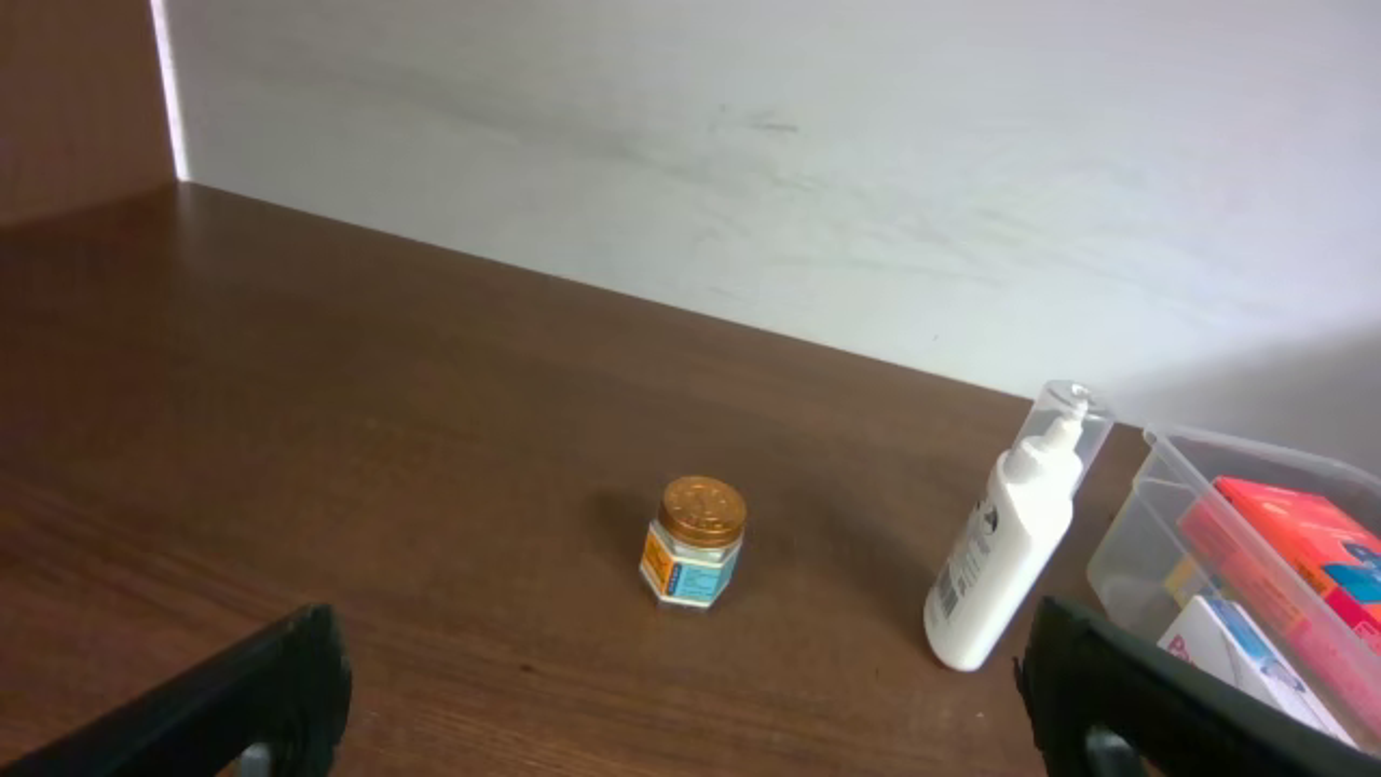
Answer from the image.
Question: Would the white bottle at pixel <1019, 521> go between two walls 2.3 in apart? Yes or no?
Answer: Yes.

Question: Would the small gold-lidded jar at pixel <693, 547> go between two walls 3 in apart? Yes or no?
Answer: Yes.

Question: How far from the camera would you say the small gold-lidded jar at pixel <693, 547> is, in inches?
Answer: 12.3 in.

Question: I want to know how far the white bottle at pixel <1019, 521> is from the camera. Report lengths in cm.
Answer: 29.0 cm.

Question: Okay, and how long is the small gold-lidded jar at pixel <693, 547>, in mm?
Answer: 60 mm.

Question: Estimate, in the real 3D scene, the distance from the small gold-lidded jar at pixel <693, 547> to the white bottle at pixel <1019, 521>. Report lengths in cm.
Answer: 13.8 cm.

